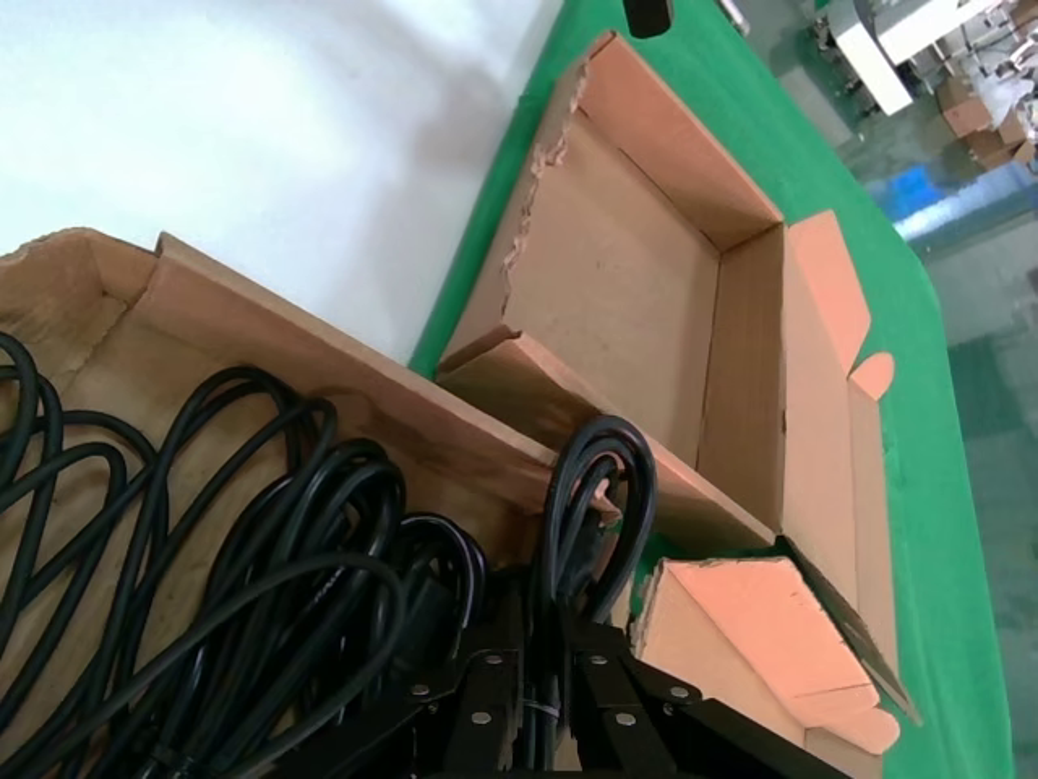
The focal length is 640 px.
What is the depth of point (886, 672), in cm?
31.4
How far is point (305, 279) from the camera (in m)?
0.263
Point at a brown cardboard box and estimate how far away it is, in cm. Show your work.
Pixel: (964, 109)
Endpoints: (944, 82), (977, 130)
Size in pixels = sqrt((977 - 944)**2 + (130 - 82)**2) = 58 px
Physical size ~ 44.1 cm
Distance from the camera = focal length * physical size / size in pixels = 640 * 44.1 / 58 = 486.6 cm
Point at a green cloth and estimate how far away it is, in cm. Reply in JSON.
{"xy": [946, 625], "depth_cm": 48.9}
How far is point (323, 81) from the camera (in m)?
0.306
